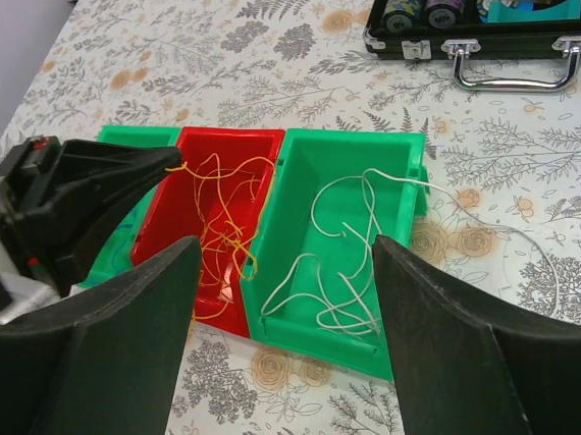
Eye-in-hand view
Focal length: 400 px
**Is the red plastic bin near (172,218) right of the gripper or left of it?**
left

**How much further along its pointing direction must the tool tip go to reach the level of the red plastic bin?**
approx. 6.1 in

